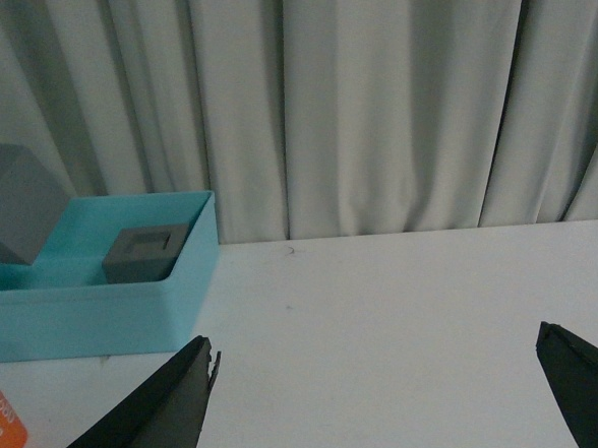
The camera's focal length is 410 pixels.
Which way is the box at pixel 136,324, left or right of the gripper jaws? Hmm, left.
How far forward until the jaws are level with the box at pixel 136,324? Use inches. About 10.1 inches, forward only.
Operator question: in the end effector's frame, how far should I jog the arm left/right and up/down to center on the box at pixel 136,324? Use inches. The gripper should go 8.3 inches to the left and 8.6 inches down.
